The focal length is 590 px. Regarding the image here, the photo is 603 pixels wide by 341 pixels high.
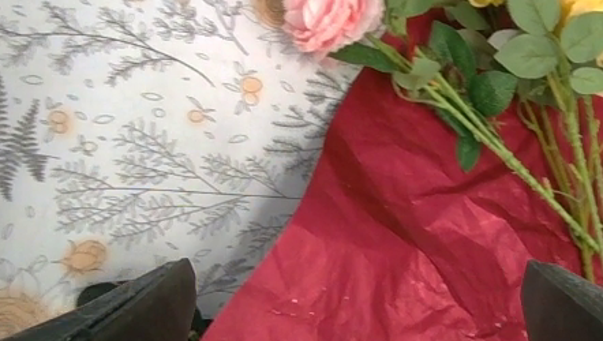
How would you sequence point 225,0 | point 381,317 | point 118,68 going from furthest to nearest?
point 225,0 → point 118,68 → point 381,317

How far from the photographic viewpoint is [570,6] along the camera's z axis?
0.40m

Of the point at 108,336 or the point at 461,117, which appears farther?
the point at 461,117

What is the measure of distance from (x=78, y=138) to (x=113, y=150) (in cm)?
2.1

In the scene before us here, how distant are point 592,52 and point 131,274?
33.4cm

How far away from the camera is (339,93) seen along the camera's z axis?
1.343 ft

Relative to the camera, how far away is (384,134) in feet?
1.33

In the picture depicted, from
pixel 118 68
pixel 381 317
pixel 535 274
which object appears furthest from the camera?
pixel 118 68

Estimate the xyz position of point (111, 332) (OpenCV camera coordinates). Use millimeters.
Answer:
(-33, 28, 104)

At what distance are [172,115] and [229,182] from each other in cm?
5.4

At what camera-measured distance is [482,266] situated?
1.283 ft

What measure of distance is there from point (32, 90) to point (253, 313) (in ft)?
0.60

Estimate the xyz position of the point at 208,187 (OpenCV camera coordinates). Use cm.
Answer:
(-5.6, 1.1, 36.9)

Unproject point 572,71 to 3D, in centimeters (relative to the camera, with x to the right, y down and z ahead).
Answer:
(19.2, -7.0, 40.1)

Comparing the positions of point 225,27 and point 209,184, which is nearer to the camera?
point 209,184

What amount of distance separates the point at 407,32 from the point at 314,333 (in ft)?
0.75

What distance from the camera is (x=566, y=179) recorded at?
42.5cm

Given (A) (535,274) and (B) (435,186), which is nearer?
(A) (535,274)

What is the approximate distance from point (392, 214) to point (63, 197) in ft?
0.65

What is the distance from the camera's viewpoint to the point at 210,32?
0.40m

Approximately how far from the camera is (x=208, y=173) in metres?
0.37

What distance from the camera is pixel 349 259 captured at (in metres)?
0.34

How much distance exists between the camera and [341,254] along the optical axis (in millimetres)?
338
